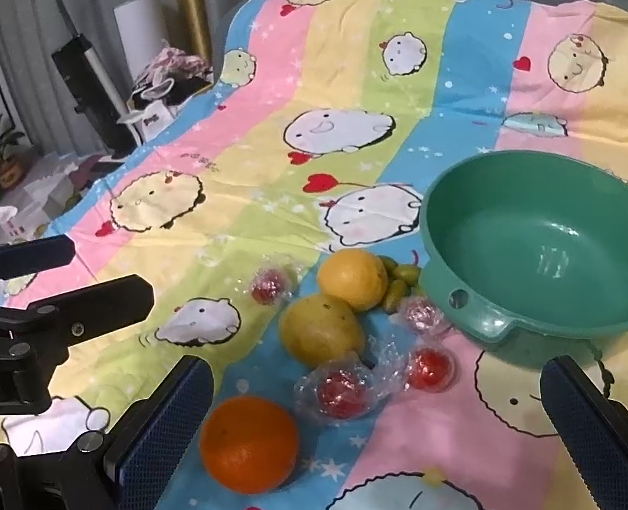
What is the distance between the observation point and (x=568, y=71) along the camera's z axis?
42.3 centimetres

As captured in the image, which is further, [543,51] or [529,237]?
[543,51]

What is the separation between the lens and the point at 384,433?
9.34 inches

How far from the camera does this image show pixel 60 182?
0.93 metres

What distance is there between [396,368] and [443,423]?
49mm

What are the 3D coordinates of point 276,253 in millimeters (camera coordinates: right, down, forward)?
(-37, -2, 386)

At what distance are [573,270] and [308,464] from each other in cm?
27.7

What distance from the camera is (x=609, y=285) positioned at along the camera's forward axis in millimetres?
269

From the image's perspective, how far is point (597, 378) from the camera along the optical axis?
218mm

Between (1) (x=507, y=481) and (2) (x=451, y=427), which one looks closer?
(1) (x=507, y=481)

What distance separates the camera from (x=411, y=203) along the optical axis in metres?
0.41

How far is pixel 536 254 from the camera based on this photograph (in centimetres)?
31.7

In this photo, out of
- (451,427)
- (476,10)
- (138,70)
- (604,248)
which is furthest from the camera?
(138,70)

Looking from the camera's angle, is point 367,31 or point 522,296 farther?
point 367,31

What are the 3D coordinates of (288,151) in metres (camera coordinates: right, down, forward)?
(-0.038, -0.144, 0.532)

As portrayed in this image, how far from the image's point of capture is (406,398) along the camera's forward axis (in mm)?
254

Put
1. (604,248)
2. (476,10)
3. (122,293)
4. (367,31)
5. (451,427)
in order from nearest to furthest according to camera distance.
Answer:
(122,293) → (451,427) → (604,248) → (476,10) → (367,31)

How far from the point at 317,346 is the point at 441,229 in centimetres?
14.2

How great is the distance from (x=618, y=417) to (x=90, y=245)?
54.1 centimetres

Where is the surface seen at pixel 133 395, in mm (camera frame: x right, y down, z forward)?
(-156, 116, 289)

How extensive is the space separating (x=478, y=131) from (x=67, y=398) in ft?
1.96

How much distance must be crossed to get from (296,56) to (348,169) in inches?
12.43

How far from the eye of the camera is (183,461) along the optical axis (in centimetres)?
24.3
